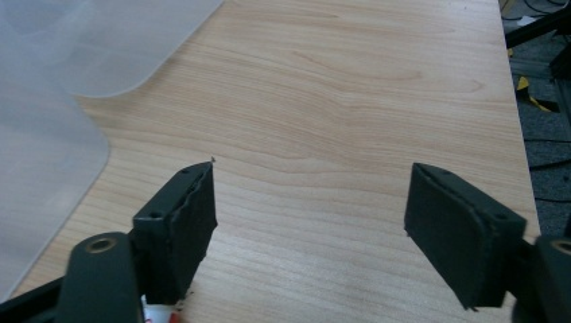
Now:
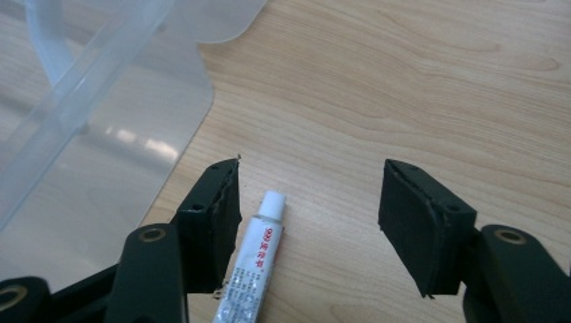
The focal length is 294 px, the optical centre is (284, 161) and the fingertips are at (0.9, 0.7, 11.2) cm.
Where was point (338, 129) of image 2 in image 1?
[254, 177]
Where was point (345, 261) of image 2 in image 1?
out of view
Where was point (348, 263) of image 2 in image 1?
out of view
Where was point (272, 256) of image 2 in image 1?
out of view
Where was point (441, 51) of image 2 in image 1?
[362, 83]
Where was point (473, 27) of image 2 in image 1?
[391, 58]
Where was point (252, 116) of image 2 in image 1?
[153, 173]
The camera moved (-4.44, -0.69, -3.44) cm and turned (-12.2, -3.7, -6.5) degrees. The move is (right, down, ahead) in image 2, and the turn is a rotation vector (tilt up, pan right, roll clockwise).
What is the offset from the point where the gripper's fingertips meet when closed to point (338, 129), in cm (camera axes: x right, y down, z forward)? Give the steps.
Same point in image 1: (254, 177)
Lens distortion: small
Without the rotation = (254, 177) rotated by (12.2, 3.7, 6.5) degrees = (275, 112)
Parallax in x = 275 − 338 = -63 px
Pixels from centre = 275 − 284 = -9 px
Depth = (focal length × move right − pixels from centre × move ahead) / parallax = (294 × (-4.44) − (-9) × (-3.44)) / (-63) = (-1305.36 − 30.96) / (-63) = -1336.32 / (-63) = 21.2 cm
Right of the camera = (x − centre x) × depth / focal length = (338 − 284) × 21.2 / 294 = 3.9 cm
Down from the camera = (y − centre y) × depth / focal length = (129 − 161) × 21.2 / 294 = -2.3 cm
Offset = (right, down, depth) − fingertips = (3.9, -2.3, 21.2) − (0.9, 0.7, 11.2) = (3.0, -3.0, 10.0) cm
Between the fingers? no
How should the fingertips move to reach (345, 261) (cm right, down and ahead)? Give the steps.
Same point in image 1: out of view, so can't triangulate
Depth ≈ 18.0 cm
Right of the camera = (x − centre x) × depth / focal length = (345 − 284) × 18.0 / 294 = 3.7 cm
Down from the camera = (y − centre y) × depth / focal length = (261 − 161) × 18.0 / 294 = 6.1 cm
Offset = (right, down, depth) − fingertips = (3.7, 6.1, 18.0) − (0.9, 0.7, 11.2) = (2.8, 5.4, 6.8) cm
Between the fingers? no
